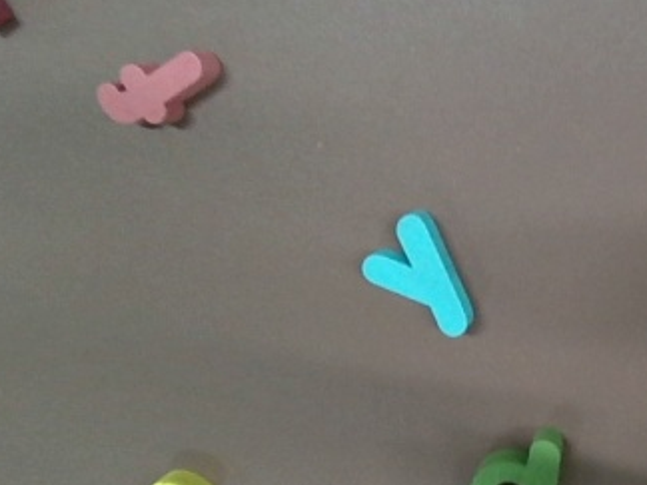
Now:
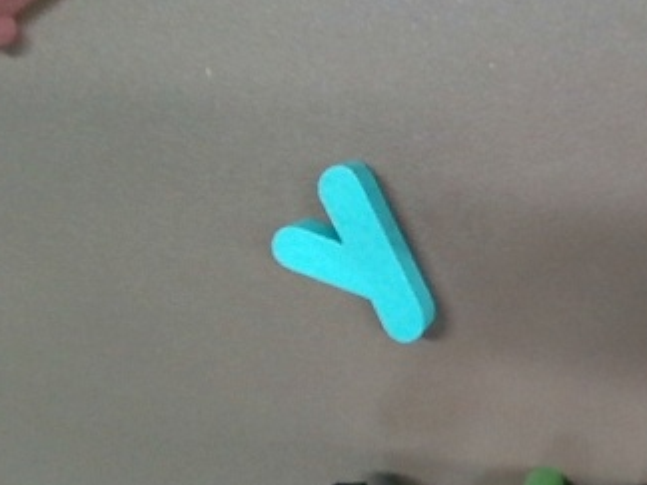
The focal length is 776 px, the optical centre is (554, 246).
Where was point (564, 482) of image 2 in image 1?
[562, 436]
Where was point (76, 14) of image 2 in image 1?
[227, 101]
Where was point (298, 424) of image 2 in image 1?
[373, 392]
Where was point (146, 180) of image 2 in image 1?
[271, 217]
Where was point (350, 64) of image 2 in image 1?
[420, 143]
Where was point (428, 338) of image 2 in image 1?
[469, 333]
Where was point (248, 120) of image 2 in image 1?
[346, 178]
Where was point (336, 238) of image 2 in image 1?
[407, 264]
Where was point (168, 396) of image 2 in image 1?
[279, 370]
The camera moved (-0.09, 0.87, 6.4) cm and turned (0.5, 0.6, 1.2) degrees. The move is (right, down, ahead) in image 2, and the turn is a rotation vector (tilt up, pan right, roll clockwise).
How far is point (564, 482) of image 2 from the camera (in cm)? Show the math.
In image 1: (562, 436)
Lens distortion: small
Without the rotation = (562, 436) rotated by (-0.5, -0.6, -1.2) degrees = (558, 443)
Disparity in y = 443 − 482 = -39 px
Pixels from centre = 443 − 246 = 197 px
Depth = (focal length × move down − pixels from centre × move ahead) ÷ disparity = (776 × 0.87 − 197 × 6.4) ÷ (-39) = (675.12 − 1260.8) ÷ (-39) = -585.68 ÷ (-39) = 15.0 cm
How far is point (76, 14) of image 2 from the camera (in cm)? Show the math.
In image 1: (227, 101)
Lens distortion: small
Without the rotation = (227, 101) rotated by (-0.5, -0.6, -1.2) degrees = (215, 114)
Disparity in x = 215 − 76 = 139 px
Pixels from centre = 215 − 554 = -339 px
Depth = (focal length × move right − pixels from centre × move ahead) ÷ disparity = (776 × (-0.09) − (-339) × 6.4) ÷ 139 = (-69.84 − (-2169.6)) ÷ 139 = 2099.76 ÷ 139 = 15.1 cm
